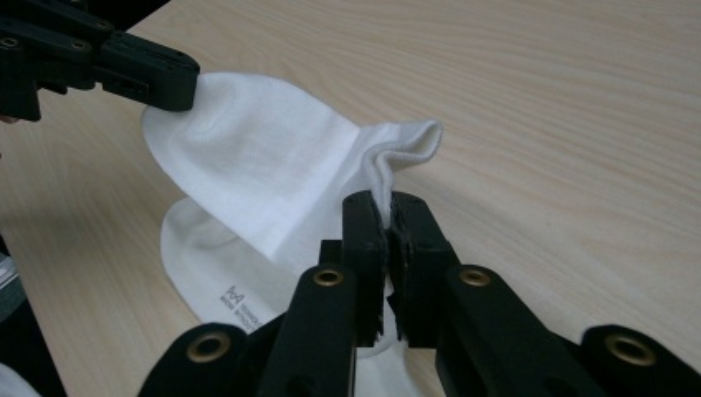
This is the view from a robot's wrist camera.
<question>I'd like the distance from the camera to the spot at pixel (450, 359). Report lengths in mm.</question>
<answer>approx. 68 mm</answer>
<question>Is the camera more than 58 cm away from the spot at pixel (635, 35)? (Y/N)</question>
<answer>N</answer>
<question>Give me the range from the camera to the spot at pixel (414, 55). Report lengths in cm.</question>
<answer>approx. 28.4 cm</answer>
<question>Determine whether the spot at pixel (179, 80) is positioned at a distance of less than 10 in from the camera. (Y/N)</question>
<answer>Y</answer>
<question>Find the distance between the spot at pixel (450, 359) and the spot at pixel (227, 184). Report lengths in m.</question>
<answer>approx. 0.143 m</answer>
